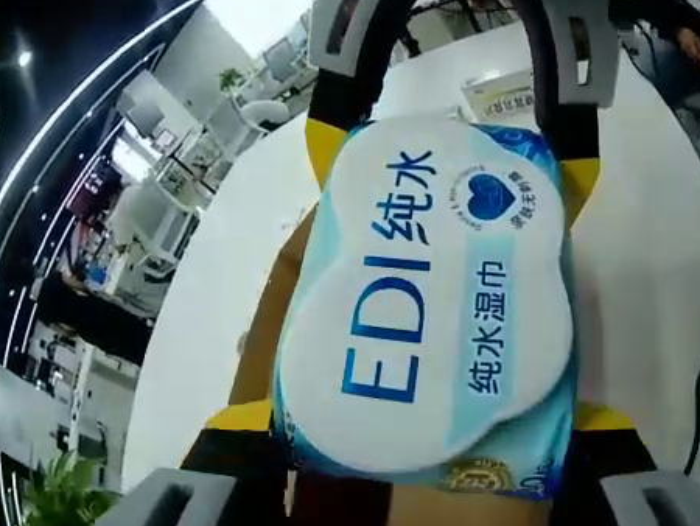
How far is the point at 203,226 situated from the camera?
964mm

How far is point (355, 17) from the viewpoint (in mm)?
96

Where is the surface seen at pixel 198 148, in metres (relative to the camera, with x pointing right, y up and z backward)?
(-1.436, 1.019, -2.674)

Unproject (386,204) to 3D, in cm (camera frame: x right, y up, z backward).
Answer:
(1.0, 1.7, -9.4)

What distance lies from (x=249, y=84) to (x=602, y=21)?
441.4cm

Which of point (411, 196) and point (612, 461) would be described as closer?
point (612, 461)

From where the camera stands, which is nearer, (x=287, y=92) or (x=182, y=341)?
(x=182, y=341)

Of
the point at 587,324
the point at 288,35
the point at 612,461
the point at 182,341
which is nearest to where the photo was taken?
the point at 612,461

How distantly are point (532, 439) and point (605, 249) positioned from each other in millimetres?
228

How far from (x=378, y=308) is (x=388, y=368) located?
0.59 inches

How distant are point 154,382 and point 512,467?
85.0cm

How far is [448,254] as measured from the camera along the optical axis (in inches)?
3.27

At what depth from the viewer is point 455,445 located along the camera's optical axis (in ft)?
0.21

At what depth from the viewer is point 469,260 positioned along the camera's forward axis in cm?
8.1

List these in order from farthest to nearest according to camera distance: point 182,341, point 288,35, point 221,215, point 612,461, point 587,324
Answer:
point 288,35
point 221,215
point 182,341
point 587,324
point 612,461

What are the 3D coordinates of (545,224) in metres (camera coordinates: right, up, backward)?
(0.054, 0.011, -0.080)

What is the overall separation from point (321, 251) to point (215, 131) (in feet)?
9.11

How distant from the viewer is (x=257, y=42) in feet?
13.93

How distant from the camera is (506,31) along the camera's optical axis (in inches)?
19.69

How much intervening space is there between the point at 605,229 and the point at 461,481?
256 mm

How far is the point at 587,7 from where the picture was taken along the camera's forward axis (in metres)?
0.06

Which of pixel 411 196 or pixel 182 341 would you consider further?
pixel 182 341

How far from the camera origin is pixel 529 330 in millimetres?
70
